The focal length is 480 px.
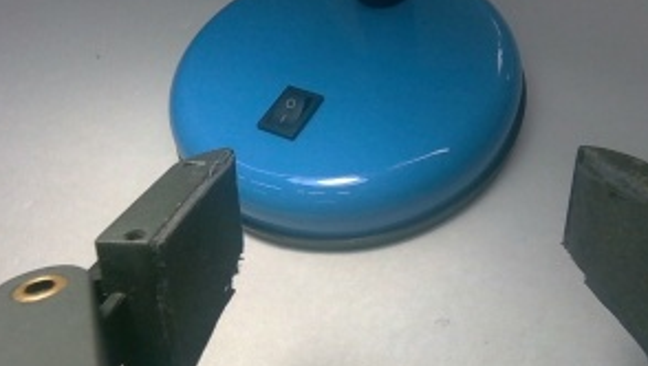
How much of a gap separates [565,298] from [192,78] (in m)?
0.152

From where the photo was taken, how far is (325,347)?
144 millimetres

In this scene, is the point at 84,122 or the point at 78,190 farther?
the point at 84,122

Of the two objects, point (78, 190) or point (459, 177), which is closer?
point (459, 177)

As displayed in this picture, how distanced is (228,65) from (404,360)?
12.4 cm

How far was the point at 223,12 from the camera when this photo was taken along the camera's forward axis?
0.680 feet

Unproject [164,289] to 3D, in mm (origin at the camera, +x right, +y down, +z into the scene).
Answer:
(-22, 15, 70)

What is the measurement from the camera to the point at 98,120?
219 mm

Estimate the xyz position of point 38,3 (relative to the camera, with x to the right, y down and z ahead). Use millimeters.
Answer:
(-159, -101, 282)

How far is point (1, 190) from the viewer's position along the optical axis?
205mm

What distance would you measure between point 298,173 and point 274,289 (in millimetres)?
39

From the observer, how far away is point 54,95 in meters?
0.233

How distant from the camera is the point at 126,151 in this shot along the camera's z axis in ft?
0.673

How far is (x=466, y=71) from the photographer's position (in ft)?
0.548

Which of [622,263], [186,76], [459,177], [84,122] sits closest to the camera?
[622,263]

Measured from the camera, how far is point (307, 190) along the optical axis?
0.153 metres

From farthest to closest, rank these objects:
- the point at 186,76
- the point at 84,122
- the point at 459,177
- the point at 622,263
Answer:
1. the point at 84,122
2. the point at 186,76
3. the point at 459,177
4. the point at 622,263

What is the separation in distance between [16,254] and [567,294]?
0.191 metres

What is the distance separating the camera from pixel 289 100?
170 millimetres

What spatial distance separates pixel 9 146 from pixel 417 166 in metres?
0.178

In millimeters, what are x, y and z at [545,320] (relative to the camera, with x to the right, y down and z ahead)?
(66, 41, 136)

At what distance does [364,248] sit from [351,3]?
10.2 cm

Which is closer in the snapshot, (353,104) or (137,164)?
(353,104)
